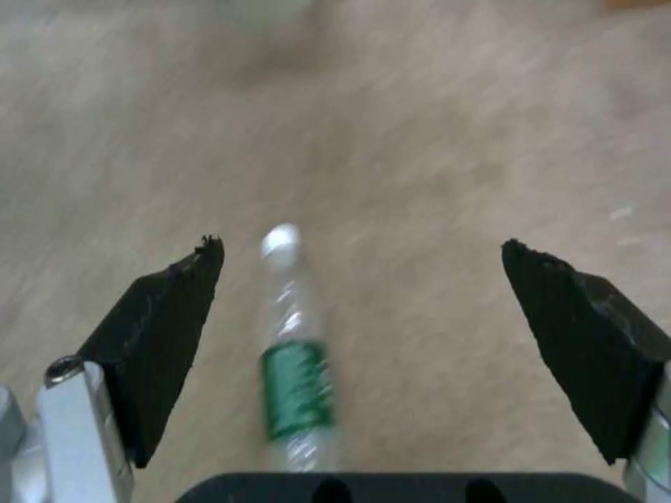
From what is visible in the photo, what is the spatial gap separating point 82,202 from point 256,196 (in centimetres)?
17.4

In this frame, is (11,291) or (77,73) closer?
(11,291)

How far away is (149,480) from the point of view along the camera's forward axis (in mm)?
281

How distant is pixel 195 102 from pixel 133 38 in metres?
0.105

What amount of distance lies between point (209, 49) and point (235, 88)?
5.6 cm

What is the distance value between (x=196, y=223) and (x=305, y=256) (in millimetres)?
116

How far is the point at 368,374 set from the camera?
32.7 cm

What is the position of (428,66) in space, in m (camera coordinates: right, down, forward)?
(0.123, -0.186, 0.452)

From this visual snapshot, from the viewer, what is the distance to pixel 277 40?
43.5cm

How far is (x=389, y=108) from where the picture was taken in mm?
424

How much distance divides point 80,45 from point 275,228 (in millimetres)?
291

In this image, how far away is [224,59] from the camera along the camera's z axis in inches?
16.37

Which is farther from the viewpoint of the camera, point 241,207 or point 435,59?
point 435,59

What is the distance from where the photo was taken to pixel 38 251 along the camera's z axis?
12.76 inches

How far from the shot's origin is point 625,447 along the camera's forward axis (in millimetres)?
78

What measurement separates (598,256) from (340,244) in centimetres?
30.6

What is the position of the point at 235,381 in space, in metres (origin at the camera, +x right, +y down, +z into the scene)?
(-0.093, 0.089, 0.311)

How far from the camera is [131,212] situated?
1.135 feet

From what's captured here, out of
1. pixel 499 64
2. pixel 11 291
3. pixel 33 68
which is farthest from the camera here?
pixel 499 64

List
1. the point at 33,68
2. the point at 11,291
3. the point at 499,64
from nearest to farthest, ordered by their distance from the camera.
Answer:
the point at 11,291, the point at 33,68, the point at 499,64

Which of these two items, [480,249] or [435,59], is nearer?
[480,249]

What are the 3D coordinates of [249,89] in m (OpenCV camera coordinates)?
(-0.105, -0.147, 0.407)

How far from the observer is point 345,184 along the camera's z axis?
38.5 cm
